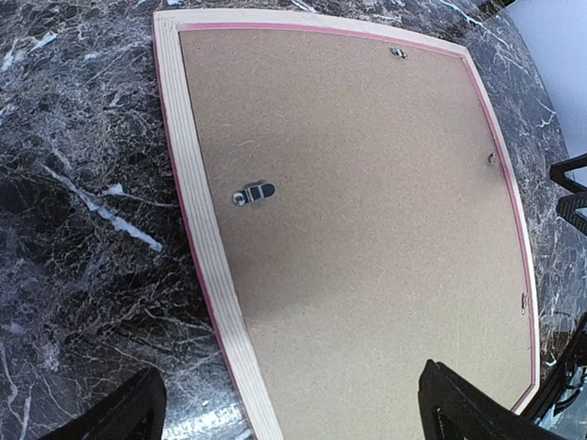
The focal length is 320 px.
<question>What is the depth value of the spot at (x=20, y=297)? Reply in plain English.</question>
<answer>Roughly 12.4 centimeters.</answer>
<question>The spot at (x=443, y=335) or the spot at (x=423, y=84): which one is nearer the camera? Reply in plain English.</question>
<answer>I'd say the spot at (x=443, y=335).</answer>
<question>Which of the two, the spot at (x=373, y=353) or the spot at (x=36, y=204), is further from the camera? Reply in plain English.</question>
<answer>That's the spot at (x=373, y=353).</answer>
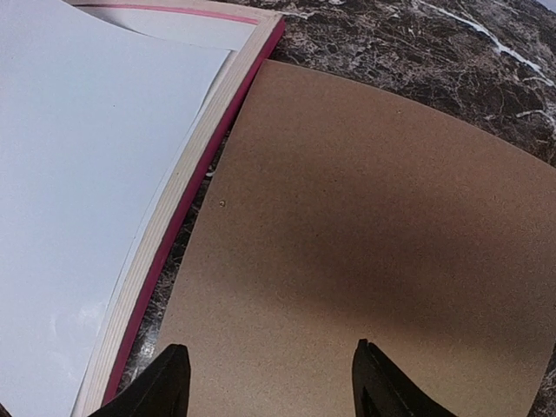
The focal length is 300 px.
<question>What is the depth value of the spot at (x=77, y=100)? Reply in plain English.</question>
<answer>Roughly 23.6 centimeters.</answer>
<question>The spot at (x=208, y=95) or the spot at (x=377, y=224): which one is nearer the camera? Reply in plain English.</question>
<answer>I'd say the spot at (x=377, y=224).</answer>
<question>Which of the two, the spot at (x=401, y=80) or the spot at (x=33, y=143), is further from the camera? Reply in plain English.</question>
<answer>That's the spot at (x=33, y=143).</answer>
